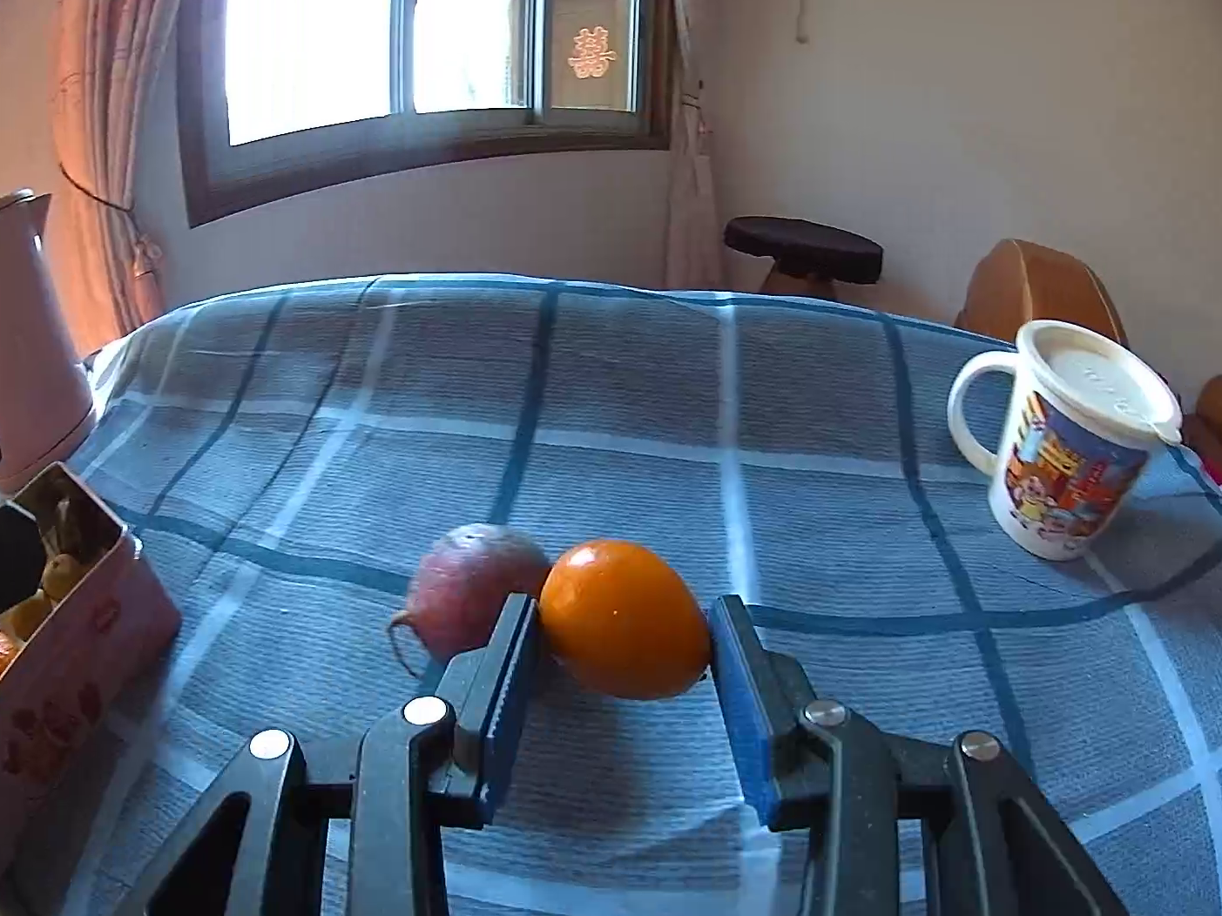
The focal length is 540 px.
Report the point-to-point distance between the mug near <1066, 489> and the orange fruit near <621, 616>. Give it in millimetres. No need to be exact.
224
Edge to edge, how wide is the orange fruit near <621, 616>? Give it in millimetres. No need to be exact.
41
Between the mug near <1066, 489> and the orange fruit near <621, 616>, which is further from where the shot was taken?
mug
